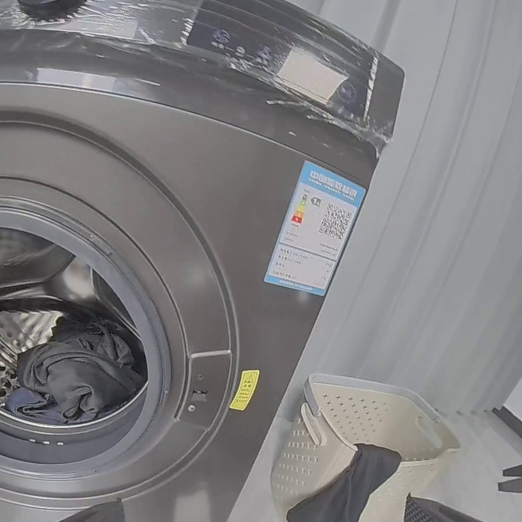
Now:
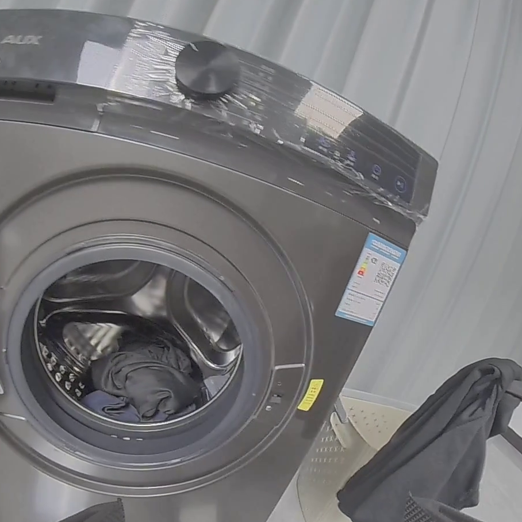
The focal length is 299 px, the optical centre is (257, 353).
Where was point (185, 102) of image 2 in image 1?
[28, 21]
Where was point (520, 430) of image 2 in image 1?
[518, 412]
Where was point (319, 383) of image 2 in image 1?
[254, 374]
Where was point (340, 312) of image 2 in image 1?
[271, 277]
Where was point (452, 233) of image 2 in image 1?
[441, 198]
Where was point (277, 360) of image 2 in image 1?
[192, 347]
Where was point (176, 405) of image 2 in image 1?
[100, 402]
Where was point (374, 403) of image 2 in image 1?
[362, 389]
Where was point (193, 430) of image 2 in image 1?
[112, 434]
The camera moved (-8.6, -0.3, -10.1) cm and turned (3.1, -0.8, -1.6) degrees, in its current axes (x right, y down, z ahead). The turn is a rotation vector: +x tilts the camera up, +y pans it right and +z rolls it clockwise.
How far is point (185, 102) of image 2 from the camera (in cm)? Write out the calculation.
In image 1: (28, 21)
Lens distortion: too large to triangulate
Depth ≈ 21.5 cm
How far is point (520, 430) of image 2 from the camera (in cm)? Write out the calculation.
In image 1: (518, 412)
Lens distortion: too large to triangulate
Depth ≈ 166.9 cm
